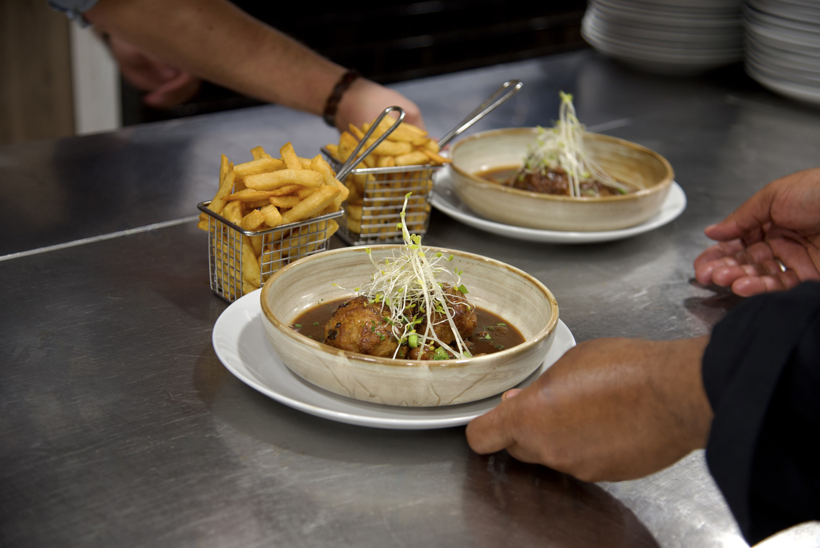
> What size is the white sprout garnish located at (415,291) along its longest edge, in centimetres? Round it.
13 cm.
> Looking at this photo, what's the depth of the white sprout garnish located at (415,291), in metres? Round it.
0.84 m.
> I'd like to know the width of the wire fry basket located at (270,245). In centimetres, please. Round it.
8 cm.
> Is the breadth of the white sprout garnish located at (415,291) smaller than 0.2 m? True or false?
True.
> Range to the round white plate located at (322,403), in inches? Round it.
31 in.
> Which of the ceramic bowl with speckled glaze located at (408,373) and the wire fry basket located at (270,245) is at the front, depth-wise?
The ceramic bowl with speckled glaze.
